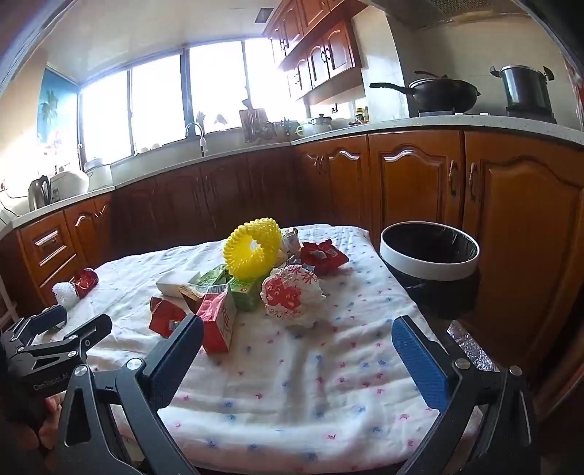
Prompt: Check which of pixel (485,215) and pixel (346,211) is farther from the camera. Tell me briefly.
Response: My answer is pixel (346,211).

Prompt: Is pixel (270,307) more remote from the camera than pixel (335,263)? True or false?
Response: False.

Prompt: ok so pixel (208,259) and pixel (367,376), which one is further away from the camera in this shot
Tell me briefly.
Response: Pixel (208,259) sits farther back.

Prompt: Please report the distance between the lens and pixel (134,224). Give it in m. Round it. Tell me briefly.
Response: Looks like 1.34m.

